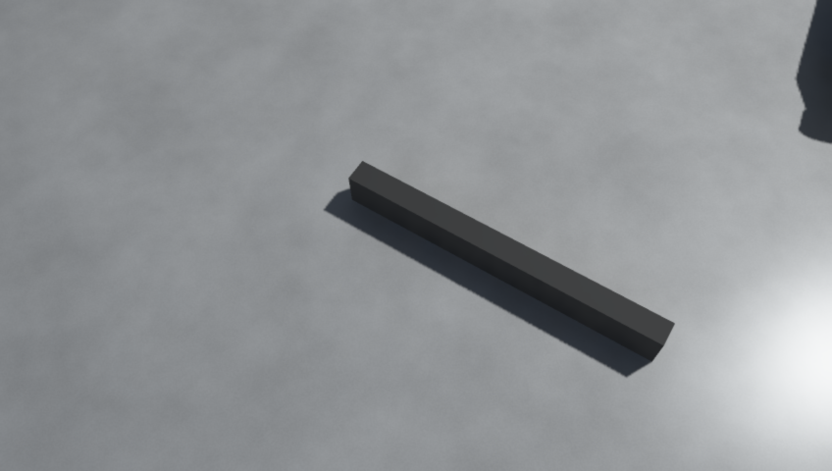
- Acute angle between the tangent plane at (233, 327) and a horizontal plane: 0°
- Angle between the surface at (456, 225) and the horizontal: 0°
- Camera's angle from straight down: 30°
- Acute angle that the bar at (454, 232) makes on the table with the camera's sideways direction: 32°
